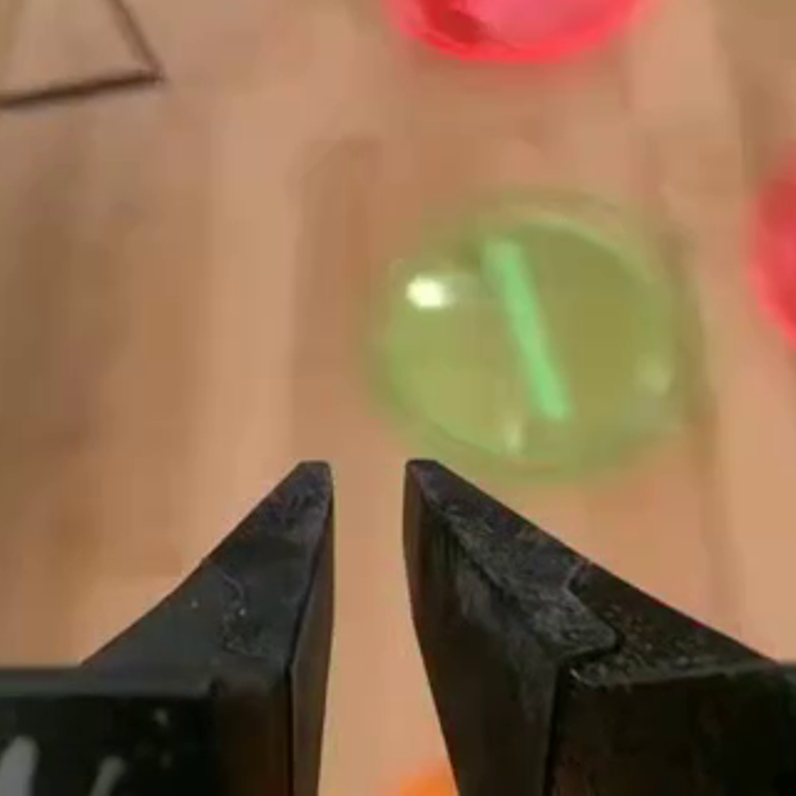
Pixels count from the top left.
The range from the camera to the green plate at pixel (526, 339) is 39.5 centimetres.
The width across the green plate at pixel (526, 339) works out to 14.3 centimetres.
